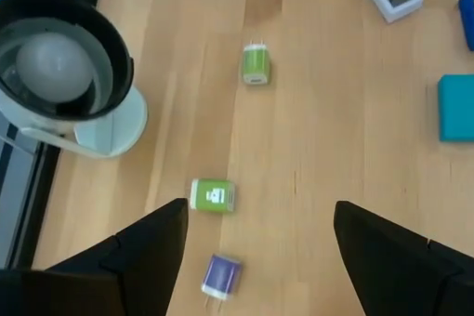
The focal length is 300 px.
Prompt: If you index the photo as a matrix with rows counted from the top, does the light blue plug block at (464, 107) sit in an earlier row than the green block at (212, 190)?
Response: Yes

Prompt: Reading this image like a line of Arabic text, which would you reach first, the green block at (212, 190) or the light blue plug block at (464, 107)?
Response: The light blue plug block

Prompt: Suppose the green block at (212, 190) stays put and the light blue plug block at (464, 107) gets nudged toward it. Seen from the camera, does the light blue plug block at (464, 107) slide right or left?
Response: Left

